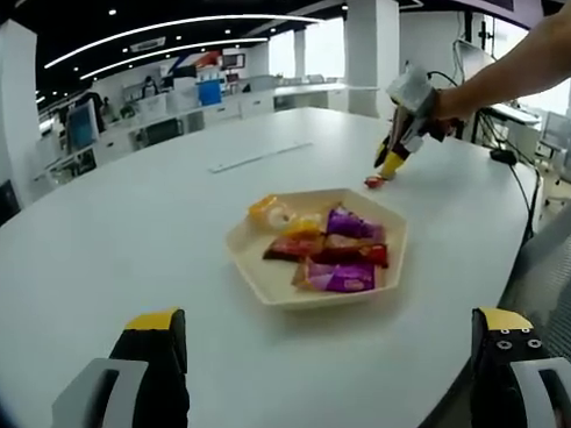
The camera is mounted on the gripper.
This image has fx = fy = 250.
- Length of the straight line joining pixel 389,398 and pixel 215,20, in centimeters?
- 676.8 centimeters
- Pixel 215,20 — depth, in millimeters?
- 4469 millimeters
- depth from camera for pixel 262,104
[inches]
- 97.5 inches
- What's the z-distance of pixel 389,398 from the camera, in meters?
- 0.135 meters
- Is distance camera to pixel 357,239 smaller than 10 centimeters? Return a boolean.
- false
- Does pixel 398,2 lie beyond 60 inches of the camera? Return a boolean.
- true
